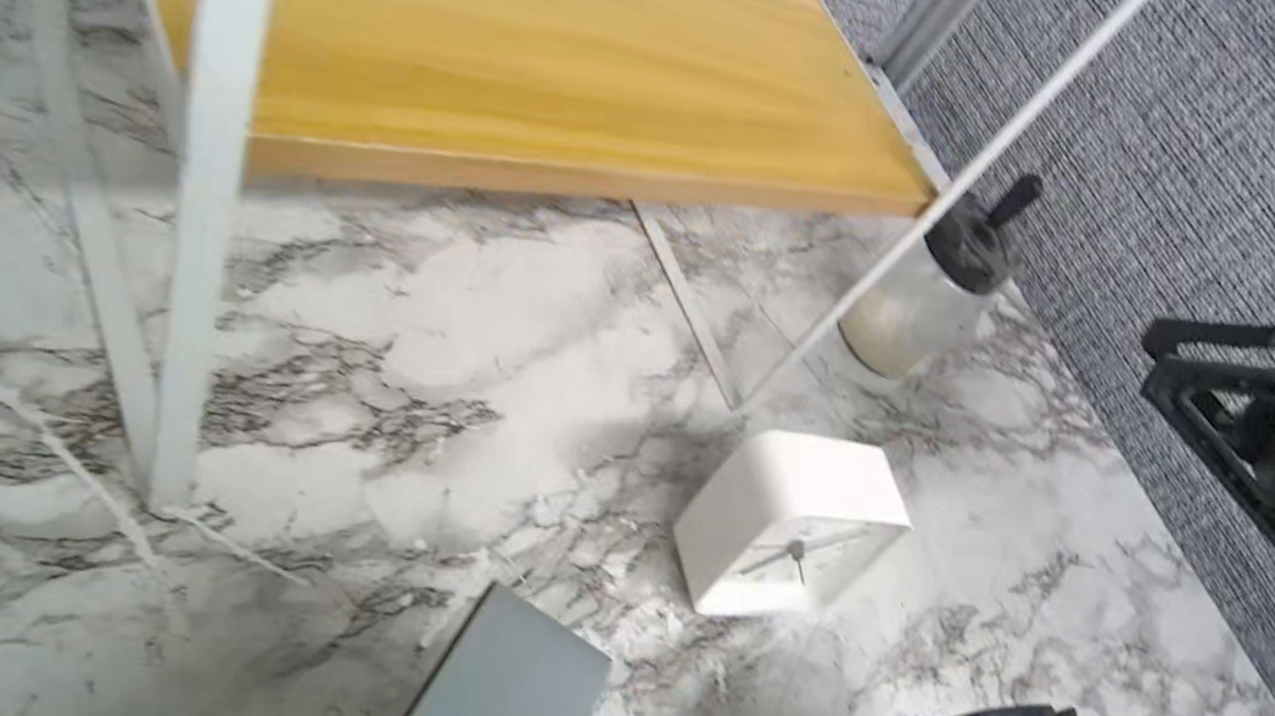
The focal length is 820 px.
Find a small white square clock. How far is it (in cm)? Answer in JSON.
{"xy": [792, 520], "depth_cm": 33.0}
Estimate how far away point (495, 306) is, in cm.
40.0
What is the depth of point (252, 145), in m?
0.181
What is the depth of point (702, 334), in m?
0.477
